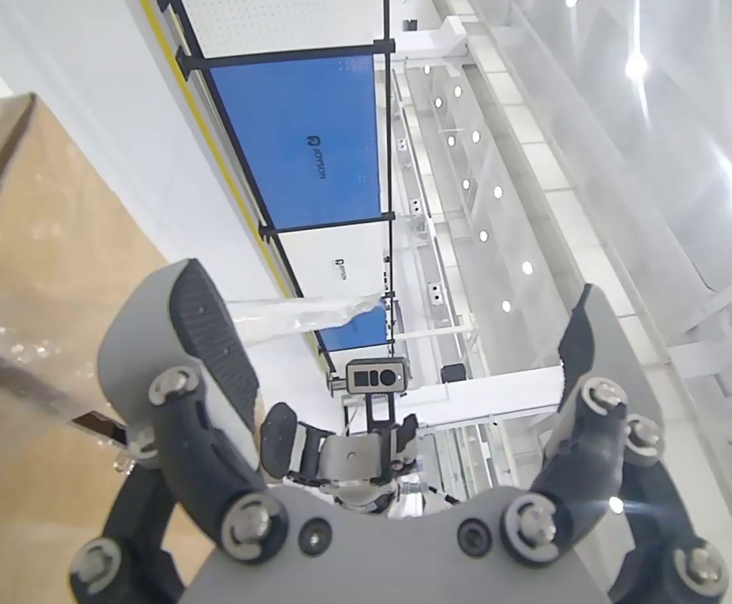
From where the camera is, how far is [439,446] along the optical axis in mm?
7072

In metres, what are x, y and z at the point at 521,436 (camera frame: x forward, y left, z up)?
(7.025, -2.914, -2.516)

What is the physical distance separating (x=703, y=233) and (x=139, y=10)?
6.154 m

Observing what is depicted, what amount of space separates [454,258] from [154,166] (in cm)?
653.9

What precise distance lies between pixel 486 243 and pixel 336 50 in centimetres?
626.1

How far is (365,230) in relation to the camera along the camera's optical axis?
3.266 m

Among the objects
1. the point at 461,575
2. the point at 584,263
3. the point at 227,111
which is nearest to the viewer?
the point at 461,575

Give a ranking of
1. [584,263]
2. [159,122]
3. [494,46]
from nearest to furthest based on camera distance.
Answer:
[159,122], [584,263], [494,46]

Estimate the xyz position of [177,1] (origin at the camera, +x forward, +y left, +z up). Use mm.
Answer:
(1716, 923, 1446)

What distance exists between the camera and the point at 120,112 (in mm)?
1454

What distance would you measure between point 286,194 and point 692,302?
5481 millimetres

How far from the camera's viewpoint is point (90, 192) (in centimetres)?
18.2

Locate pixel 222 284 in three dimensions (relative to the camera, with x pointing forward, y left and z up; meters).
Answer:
(2.328, 0.862, 0.110)

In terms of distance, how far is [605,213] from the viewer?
5.742 metres

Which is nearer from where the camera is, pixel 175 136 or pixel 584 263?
pixel 175 136

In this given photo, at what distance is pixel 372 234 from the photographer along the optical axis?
3.310 metres

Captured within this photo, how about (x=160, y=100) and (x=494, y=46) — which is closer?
(x=160, y=100)

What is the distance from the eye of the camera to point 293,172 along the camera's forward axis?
2.667 metres

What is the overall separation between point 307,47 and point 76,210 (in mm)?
2227

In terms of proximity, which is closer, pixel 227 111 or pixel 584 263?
pixel 227 111

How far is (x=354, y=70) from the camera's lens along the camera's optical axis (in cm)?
207.3

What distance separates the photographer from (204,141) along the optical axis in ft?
7.155

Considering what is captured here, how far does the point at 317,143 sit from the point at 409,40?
20.300 feet
